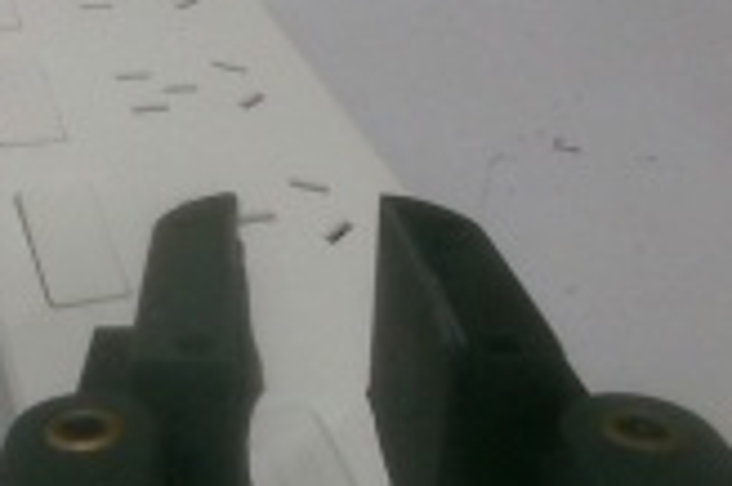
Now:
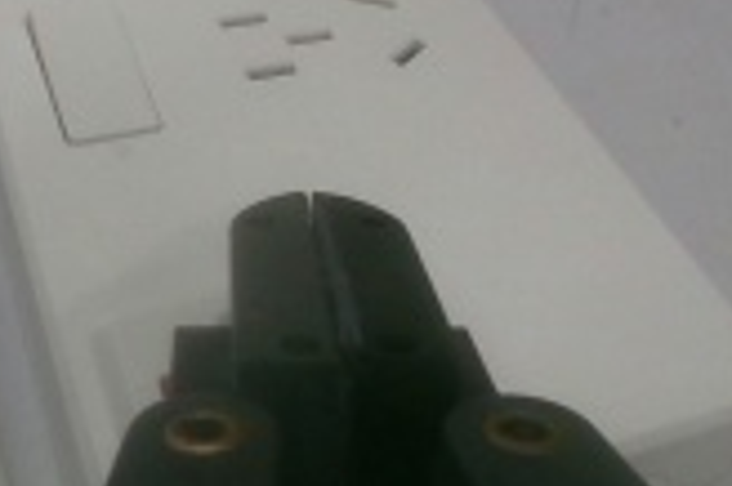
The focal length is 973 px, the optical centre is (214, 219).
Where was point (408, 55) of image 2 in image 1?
[338, 235]
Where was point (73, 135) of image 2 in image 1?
[55, 300]
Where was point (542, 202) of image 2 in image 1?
hidden
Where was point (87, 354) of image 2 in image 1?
out of view
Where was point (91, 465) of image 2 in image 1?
out of view
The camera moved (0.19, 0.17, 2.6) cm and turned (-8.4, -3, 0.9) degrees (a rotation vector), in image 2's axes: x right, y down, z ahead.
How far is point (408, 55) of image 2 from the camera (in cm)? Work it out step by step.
Same point in image 1: (338, 235)
Lens distortion: small
With the camera's turn undone = (338, 235) rotated by (8.4, 3, -0.9) degrees = (391, 89)
Shift in y = 89 - 55 = 34 px
Pixels from centre = 89 - 219 = -130 px
Depth = (focal length * move down - pixels from centre * move ahead) / shift = (973 * 0.17 - (-130) * 2.6) / 34 = (165.41 - (-338)) / 34 = 503.41 / 34 = 14.8 cm
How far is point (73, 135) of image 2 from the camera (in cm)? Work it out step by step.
Same point in image 1: (55, 300)
Lens distortion: small
With the camera's turn undone = (55, 300) rotated by (8.4, 3, -0.9) degrees = (107, 159)
Shift in x = 107 - 73 = 34 px
Pixels from centre = 107 - 214 = -107 px
Depth = (focal length * move right - pixels from centre * move ahead) / shift = (973 * 0.19 - (-107) * 2.6) / 34 = (184.87 - (-278.2)) / 34 = 463.07 / 34 = 13.6 cm
